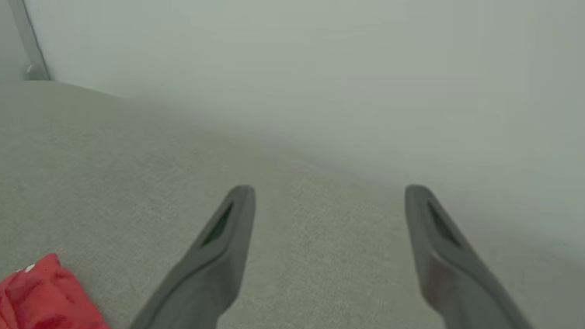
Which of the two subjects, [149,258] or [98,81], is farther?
[98,81]

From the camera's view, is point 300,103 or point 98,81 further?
point 98,81

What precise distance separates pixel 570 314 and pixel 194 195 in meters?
0.41

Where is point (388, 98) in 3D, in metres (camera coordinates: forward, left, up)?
(0.611, -0.157, 0.108)

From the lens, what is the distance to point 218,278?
0.08 metres

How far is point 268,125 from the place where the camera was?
76.9 centimetres

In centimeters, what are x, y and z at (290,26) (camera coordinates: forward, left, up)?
(64.0, 0.2, 23.0)

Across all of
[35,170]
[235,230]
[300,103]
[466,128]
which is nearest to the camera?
[235,230]

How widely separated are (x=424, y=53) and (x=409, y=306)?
1.239 feet

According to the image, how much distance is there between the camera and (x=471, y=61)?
0.52 metres

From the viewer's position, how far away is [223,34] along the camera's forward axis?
720mm

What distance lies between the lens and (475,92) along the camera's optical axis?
0.54 meters

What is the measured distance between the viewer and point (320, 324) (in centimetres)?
31.2

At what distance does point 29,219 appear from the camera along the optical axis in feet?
1.31

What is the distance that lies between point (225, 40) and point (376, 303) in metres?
0.56

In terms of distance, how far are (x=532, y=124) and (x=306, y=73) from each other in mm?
368

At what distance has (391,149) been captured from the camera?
0.65 m

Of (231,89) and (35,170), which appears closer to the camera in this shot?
(35,170)

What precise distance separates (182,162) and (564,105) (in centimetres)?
51.8

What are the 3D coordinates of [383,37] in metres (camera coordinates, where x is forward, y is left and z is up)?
(0.569, -0.138, 0.193)

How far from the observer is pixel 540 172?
543 millimetres

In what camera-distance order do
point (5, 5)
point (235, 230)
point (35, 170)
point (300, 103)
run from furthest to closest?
1. point (5, 5)
2. point (300, 103)
3. point (35, 170)
4. point (235, 230)

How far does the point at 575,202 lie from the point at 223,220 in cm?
63.1
